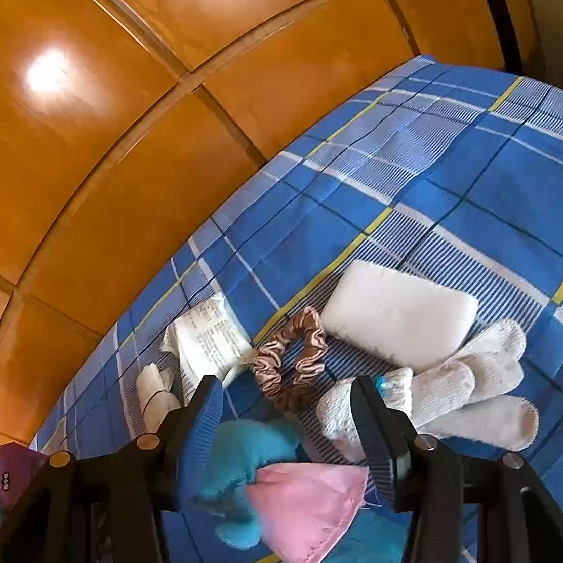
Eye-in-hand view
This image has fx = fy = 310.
Making a collage where they overlap and the real depth order is kept, which of the blue plush toy at 364,560 or the brown scrunchie at 305,325 goes behind?
the brown scrunchie
Would it be accurate to say the blue plush toy at 364,560 is farther from the camera than the brown scrunchie at 305,325?
no
